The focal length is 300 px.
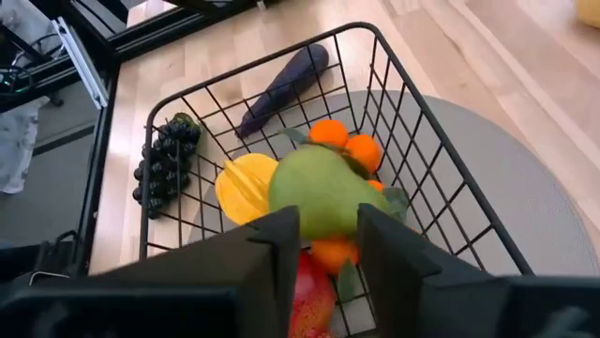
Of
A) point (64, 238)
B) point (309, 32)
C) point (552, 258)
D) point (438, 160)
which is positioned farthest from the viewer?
point (309, 32)

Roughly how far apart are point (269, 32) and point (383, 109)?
26.9 centimetres

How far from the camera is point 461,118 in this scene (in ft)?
1.100

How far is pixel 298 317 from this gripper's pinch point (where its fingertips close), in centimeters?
10.0

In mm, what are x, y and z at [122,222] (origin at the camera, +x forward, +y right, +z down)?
(409, -240, 73)

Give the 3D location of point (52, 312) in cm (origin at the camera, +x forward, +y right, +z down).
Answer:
(3.5, -2.9, 1.7)

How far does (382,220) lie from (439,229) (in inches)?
8.99

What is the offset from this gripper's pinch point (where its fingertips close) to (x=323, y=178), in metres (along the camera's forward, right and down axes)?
(0.072, 0.005, -0.013)

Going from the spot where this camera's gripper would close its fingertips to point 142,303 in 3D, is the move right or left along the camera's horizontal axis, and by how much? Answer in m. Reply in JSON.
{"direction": "left", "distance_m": 0.028}

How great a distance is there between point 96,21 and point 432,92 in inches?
24.74

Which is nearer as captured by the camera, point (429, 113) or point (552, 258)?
point (429, 113)

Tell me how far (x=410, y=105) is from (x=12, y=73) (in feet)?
2.348

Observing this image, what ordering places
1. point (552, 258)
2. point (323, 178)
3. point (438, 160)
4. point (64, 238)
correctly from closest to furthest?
point (323, 178), point (552, 258), point (438, 160), point (64, 238)

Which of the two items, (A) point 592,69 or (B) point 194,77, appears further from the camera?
(B) point 194,77

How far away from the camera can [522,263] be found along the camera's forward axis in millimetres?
153

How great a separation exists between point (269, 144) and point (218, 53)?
25.3 cm

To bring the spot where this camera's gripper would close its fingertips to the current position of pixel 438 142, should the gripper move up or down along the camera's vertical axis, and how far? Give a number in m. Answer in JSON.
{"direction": "up", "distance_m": 0.048}

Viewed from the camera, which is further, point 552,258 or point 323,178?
point 552,258

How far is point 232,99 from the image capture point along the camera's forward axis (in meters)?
0.455

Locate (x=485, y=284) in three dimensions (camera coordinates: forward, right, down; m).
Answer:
(0.042, 0.026, 0.016)

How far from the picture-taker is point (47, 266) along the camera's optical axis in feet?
1.198

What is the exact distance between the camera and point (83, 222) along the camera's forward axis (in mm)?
411

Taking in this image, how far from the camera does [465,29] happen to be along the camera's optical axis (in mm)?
397

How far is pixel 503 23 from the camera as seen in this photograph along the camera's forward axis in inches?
15.11

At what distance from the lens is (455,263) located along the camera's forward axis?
6.4cm

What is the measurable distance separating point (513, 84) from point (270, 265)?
392 mm

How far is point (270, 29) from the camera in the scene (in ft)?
1.697
